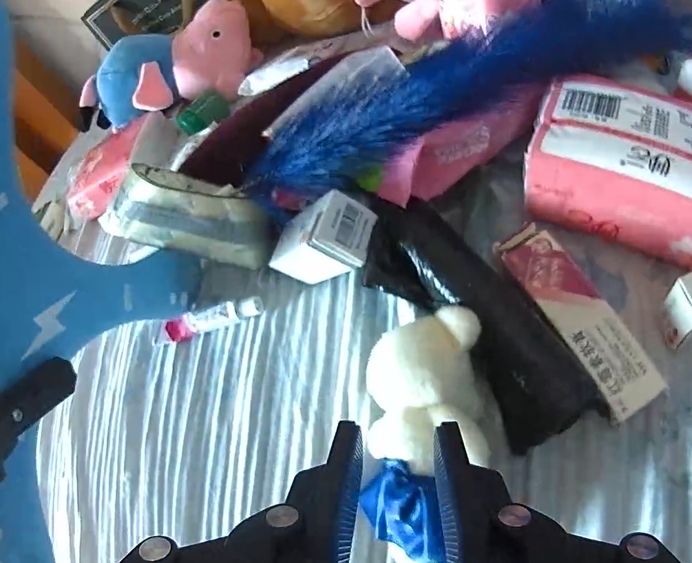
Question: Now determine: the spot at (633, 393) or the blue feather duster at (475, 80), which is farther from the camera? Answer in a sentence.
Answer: Between the spot at (633, 393) and the blue feather duster at (475, 80), the object deeper in the scene is the blue feather duster at (475, 80).

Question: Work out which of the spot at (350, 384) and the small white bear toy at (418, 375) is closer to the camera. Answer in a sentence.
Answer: Of the spot at (350, 384) and the small white bear toy at (418, 375), the camera is closer to the small white bear toy at (418, 375).

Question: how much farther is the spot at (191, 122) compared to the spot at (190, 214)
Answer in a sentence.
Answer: Measured from the camera, the spot at (191, 122) sits behind the spot at (190, 214) by 13.6cm.

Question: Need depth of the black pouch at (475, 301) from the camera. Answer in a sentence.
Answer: The black pouch at (475, 301) is at a depth of 17.9cm.

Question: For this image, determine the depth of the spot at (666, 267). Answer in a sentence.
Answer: The scene depth at the spot at (666, 267) is 16.7cm.

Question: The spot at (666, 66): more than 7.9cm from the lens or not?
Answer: yes

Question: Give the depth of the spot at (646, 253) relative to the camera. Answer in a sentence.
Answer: From where the picture was taken, the spot at (646, 253) is about 17.5cm away.

